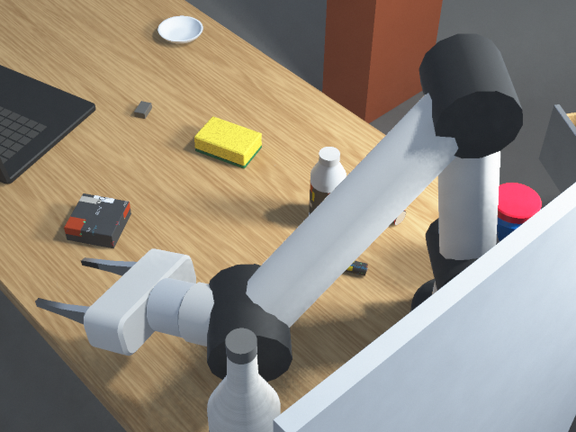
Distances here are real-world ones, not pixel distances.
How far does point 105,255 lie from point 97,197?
0.10 m

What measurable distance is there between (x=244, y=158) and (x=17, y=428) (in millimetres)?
959

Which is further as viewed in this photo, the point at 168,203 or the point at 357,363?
the point at 168,203

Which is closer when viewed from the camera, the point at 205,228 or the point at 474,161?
the point at 474,161

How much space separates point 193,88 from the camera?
160.4cm

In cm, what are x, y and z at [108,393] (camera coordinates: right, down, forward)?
(-23.1, 22.8, 116.2)

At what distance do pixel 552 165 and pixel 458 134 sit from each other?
3.286 ft

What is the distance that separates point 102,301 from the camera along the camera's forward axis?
1033mm

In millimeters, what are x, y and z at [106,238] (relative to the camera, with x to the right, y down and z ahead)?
(-265, 32, 1321)

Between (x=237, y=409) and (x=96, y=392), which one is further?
(x=96, y=392)

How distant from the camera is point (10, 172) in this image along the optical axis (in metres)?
1.43

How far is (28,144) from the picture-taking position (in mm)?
1477

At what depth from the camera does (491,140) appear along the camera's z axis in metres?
0.94

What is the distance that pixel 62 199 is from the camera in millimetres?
1406

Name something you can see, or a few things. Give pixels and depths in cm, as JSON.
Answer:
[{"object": "bowl", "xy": [180, 29], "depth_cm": 172.4}, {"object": "block", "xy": [143, 110], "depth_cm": 154.0}]

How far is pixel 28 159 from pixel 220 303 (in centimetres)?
61.3

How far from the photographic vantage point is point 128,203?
136.3 cm

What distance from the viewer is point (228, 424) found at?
0.91 metres
